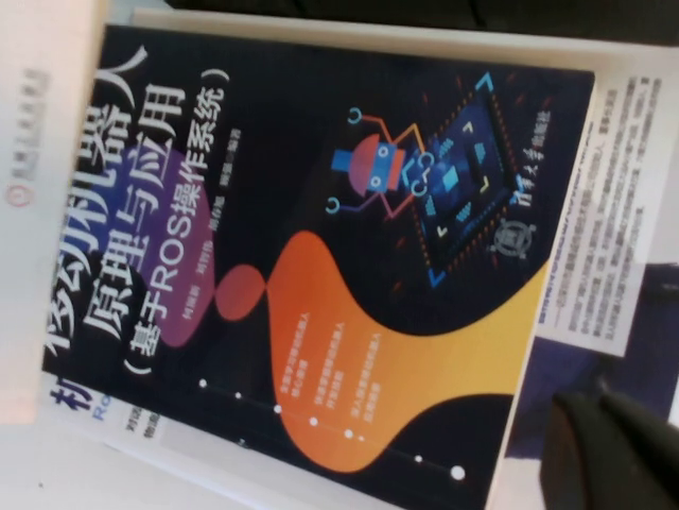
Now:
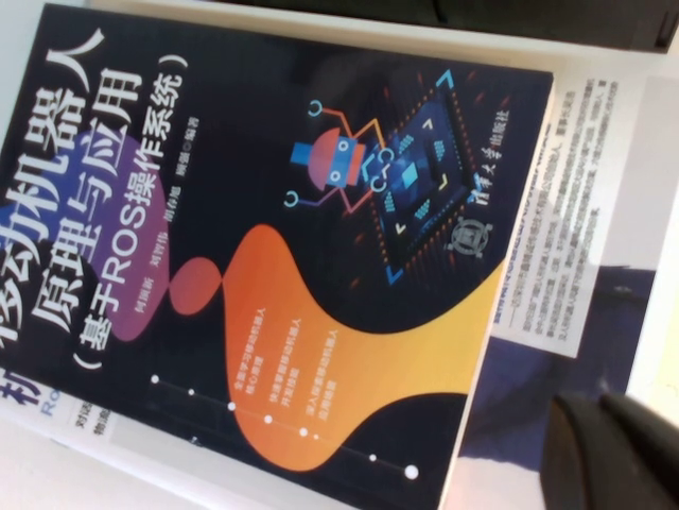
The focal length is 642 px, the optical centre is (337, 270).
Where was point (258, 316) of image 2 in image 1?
[302, 320]
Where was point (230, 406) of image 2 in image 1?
[276, 409]
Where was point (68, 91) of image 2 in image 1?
[114, 108]
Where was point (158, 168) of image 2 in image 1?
[202, 179]
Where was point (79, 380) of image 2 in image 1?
[129, 386]
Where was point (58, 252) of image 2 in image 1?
[108, 262]
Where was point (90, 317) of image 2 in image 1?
[140, 324]
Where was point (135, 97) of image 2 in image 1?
[179, 111]
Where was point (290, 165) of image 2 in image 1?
[330, 172]
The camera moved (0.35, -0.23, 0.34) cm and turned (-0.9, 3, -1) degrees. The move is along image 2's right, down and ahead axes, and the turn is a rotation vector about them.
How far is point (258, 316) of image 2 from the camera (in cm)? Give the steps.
In image 1: (302, 320)
Lens distortion: small
With the camera's turn undone = (302, 320) rotated by (0.9, -3, 1) degrees = (267, 309)
Shift in x = 267 - 258 = 9 px, too small to triangulate
Depth ≈ 26.2 cm
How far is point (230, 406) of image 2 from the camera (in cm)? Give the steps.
In image 1: (276, 409)
Lens distortion: small
With the camera's turn undone = (276, 409) rotated by (0.9, -3, 1) degrees = (240, 398)
Shift in x = 240 - 230 = 10 px
Pixels from centre = 240 - 337 = -97 px
Depth = (focal length * move right - pixels from centre * move ahead) / shift = (642 * 0.35 - (-97) * 0.34) / 10 = (224.7 - (-32.98)) / 10 = 257.68 / 10 = 25.8 cm
